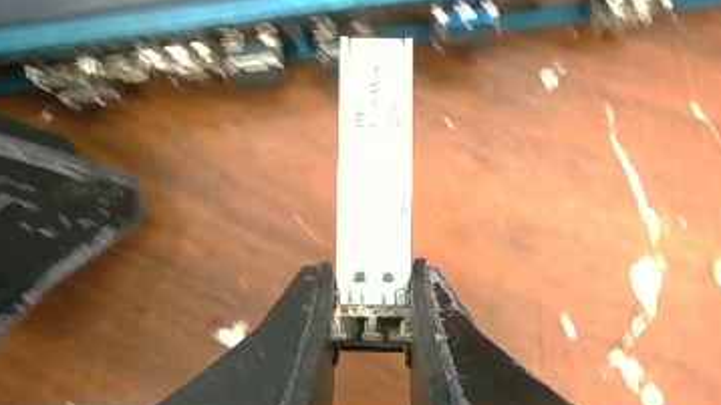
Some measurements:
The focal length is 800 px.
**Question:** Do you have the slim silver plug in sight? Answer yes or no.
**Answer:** Yes.

